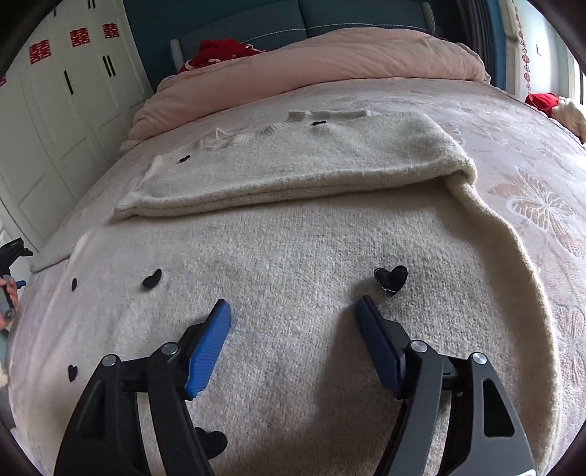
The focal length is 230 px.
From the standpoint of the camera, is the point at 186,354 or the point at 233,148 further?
the point at 233,148

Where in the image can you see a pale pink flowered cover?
[542,205]

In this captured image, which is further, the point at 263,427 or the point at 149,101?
the point at 149,101

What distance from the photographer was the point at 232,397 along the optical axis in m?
0.090

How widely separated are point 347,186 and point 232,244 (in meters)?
0.096

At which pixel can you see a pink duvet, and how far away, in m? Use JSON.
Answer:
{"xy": [330, 62], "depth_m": 0.577}

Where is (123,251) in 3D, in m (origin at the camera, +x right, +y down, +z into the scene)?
(-0.187, 0.006, 0.200)

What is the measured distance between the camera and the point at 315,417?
7.8 cm

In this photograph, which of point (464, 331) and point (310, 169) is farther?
point (310, 169)

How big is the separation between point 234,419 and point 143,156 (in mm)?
659

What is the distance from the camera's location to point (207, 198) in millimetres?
194

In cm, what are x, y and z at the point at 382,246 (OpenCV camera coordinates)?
(5.5, 0.1, 13.5)

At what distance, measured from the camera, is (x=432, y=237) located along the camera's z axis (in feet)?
0.426

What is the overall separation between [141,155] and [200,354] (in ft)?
2.229

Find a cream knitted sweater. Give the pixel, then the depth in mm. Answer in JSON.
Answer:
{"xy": [293, 234], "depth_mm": 159}

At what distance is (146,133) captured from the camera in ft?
2.223

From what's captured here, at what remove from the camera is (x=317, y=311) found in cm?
11.5

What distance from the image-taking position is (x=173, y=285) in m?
0.150

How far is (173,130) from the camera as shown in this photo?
0.628 metres

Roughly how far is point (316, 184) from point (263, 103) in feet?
1.692
